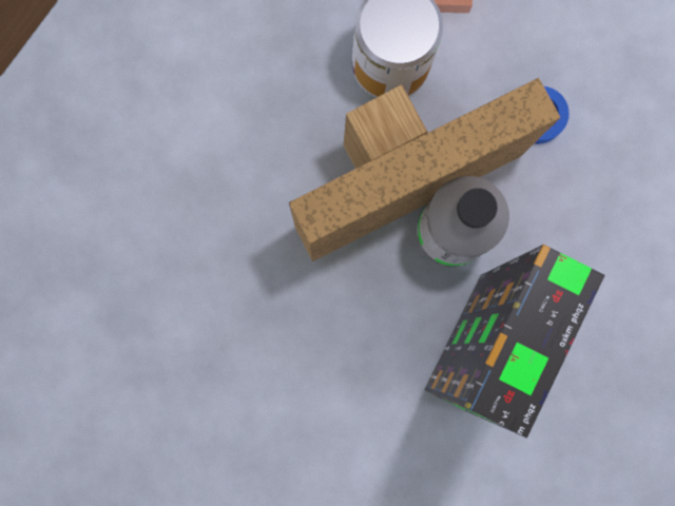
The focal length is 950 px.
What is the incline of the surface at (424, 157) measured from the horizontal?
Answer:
Approximately 0 degrees
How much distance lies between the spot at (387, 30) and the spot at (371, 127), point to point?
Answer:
Approximately 0.088 m
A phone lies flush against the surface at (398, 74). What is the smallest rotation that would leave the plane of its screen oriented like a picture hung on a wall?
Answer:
Approximately 0 degrees
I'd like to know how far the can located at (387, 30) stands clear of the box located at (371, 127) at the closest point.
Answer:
Approximately 0.018 m
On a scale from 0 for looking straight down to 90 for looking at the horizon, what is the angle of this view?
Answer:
Approximately 6 degrees
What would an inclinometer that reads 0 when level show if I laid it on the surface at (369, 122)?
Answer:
Approximately 0 degrees
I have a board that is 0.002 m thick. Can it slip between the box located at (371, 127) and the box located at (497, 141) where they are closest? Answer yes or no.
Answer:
Yes
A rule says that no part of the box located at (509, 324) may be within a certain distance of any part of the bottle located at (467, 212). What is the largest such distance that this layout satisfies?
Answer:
Approximately 0.015 m
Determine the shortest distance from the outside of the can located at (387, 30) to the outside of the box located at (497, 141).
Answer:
Approximately 0.062 m
